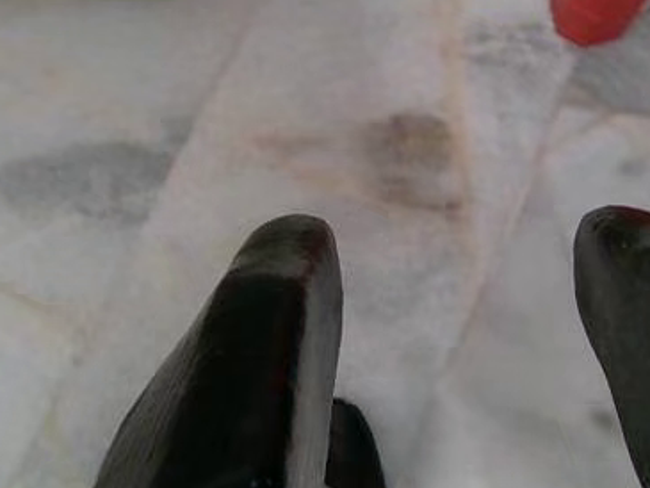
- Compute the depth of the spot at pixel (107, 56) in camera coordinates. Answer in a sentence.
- The spot at pixel (107, 56) lies at roughly 74.5 cm from the camera.
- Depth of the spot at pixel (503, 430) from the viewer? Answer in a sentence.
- The distance from the camera to the spot at pixel (503, 430) comes out to 64.2 cm.
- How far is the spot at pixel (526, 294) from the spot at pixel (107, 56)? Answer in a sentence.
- The spot at pixel (526, 294) and the spot at pixel (107, 56) sit about 48.1 cm from each other.
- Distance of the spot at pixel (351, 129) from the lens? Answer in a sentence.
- Along the camera's viewing axis, the spot at pixel (351, 129) is 69.8 cm out.
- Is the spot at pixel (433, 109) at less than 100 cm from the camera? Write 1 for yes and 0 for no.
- 1
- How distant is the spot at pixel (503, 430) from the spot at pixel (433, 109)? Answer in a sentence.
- The actual distance between the spot at pixel (433, 109) and the spot at pixel (503, 430) is close to 30.5 cm.
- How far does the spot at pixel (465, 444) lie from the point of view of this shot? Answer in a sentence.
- The spot at pixel (465, 444) has a depth from the camera of 64.4 cm.
